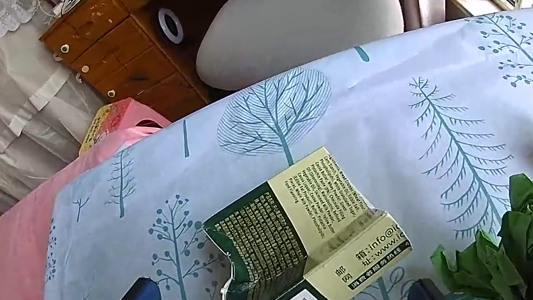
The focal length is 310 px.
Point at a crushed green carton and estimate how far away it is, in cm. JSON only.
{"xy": [302, 240], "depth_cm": 16.7}
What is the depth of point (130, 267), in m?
0.229
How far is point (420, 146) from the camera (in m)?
0.182
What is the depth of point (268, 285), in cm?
15.1
